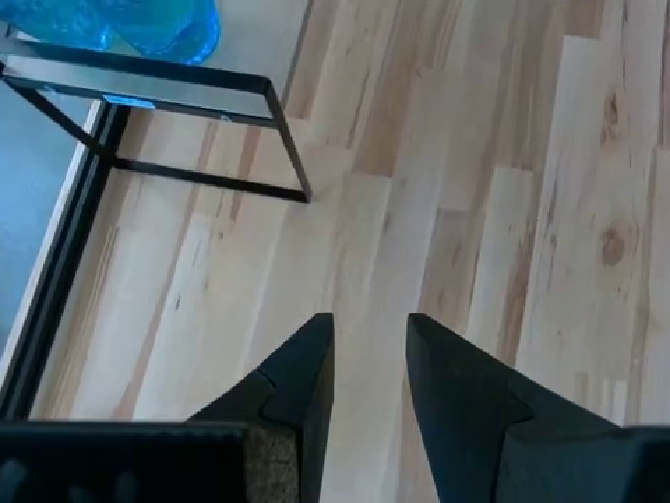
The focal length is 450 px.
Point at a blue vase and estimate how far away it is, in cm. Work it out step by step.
Position in the image: (169, 28)
Edges: (115, 32), (218, 32)
Size in pixels = 218 - 115 = 103 px
Real size ~ 6.2 cm
Distance from the camera = focal length * real size / size in pixels = 450 * 6.2 / 103 = 27.1 cm
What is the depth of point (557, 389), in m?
0.37
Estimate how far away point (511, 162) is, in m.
0.41
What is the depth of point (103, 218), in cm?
43.6
